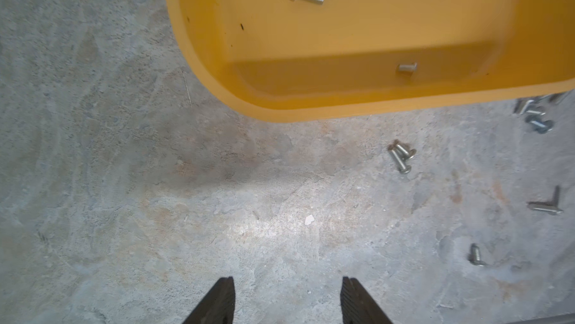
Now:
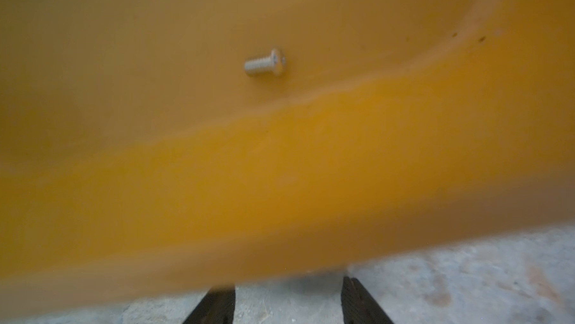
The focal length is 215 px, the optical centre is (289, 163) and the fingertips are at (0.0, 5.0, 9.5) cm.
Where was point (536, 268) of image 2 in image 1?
[496, 183]
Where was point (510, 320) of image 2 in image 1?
[485, 212]
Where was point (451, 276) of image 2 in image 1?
[463, 185]
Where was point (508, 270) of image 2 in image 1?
[486, 183]
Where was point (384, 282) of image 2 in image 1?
[433, 187]
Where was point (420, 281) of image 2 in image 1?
[449, 188]
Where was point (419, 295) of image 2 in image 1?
[448, 196]
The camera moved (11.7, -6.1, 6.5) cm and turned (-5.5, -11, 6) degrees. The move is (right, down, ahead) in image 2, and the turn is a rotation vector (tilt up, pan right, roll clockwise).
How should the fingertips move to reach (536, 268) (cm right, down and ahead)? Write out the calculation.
Same point in image 1: (496, 183)
Lens distortion: small
Without the rotation = (496, 183) rotated by (5.5, 11, -6) degrees = (595, 135)
Disparity in y = 135 − 268 = -133 px
Pixels from centre = 135 − 163 = -28 px
Depth = (focal length × move down − pixels from centre × move ahead) / disparity = (215 × (-6.1) − (-28) × 6.5) / (-133) = (-1311.5 − (-182)) / (-133) = -1129.5 / (-133) = 8.5 cm
Right of the camera ≈ 9.8 cm
Down from the camera ≈ 3.9 cm
Offset = (right, down, depth) − fingertips = (9.8, 3.9, 8.5) − (0.0, 5.0, 9.5) = (9.8, -1.1, -1.0) cm
Between the fingers? no
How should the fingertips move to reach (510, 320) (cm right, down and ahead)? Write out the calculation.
Same point in image 1: (485, 212)
Lens distortion: small
Without the rotation = (485, 212) rotated by (5.5, 11, -6) degrees = (578, 172)
Disparity in y = 172 − 320 = -148 px
Pixels from centre = 172 − 163 = 9 px
Depth = (focal length × move down − pixels from centre × move ahead) / disparity = (215 × (-6.1) − 9 × 6.5) / (-148) = (-1311.5 − 58.5) / (-148) = -1370 / (-148) = 9.3 cm
Right of the camera ≈ 9.6 cm
Down from the camera ≈ 6.3 cm
Offset = (right, down, depth) − fingertips = (9.6, 6.3, 9.3) − (0.0, 5.0, 9.5) = (9.6, 1.3, -0.2) cm
Between the fingers? no
